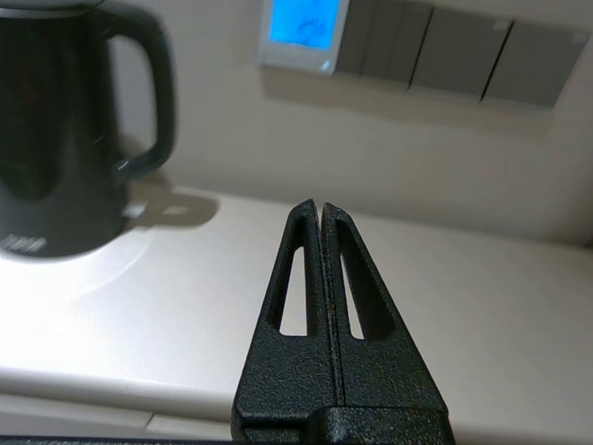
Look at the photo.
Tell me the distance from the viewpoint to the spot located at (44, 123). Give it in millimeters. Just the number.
317
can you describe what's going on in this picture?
a black gripper is pointing out over a pale, smooth surface, with a dark mug standing off to the left. behind it is a light wall with a lit blue screen and a row of grey panels that look like switches.
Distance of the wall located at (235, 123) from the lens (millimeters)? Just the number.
501
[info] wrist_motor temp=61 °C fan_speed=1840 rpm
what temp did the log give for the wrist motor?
the log gave 61 °C for the wrist motor.
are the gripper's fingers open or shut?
they're shut, with the tips pressed together.
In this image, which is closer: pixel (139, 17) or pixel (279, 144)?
pixel (139, 17)
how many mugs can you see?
just one
